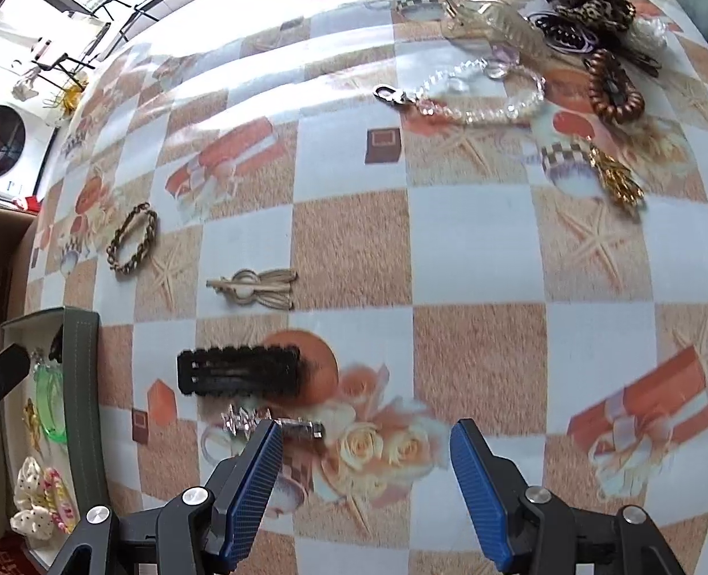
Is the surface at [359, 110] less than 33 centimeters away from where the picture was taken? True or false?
true
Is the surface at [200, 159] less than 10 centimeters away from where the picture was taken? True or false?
false
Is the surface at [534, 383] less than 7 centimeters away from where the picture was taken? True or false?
false
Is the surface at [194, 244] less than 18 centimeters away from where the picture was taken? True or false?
false
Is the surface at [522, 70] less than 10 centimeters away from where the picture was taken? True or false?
false
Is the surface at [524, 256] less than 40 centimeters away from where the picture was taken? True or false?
true
